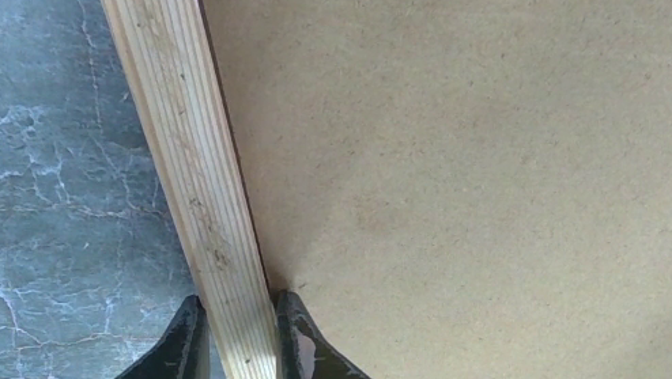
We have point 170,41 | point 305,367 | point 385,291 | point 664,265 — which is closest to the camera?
point 305,367

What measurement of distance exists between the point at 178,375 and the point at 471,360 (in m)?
0.13

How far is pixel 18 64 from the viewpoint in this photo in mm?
111

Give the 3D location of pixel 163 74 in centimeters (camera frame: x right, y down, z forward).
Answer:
(-3.6, -2.4, 12.1)

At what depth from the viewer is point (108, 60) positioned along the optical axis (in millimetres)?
116

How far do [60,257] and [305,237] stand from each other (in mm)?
63

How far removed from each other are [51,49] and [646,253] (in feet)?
0.58

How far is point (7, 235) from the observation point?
0.13 meters

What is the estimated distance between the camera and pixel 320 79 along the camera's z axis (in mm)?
135

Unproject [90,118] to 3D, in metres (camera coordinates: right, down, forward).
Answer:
(-0.052, -0.015, 0.120)

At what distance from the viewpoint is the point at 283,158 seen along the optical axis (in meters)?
0.14

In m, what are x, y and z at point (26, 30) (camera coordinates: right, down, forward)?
(-0.060, -0.031, 0.108)

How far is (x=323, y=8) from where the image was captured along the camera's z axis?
0.13 meters

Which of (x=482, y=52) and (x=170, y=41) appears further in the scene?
(x=482, y=52)

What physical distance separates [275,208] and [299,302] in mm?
30

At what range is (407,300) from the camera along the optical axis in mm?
176

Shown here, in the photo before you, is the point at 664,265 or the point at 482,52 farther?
the point at 664,265

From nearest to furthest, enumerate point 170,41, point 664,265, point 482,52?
point 170,41 → point 482,52 → point 664,265

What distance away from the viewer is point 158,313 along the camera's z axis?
0.493 ft

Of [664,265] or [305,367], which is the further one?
[664,265]

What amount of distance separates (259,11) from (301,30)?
0.033ft

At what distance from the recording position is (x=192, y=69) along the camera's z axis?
0.12 metres
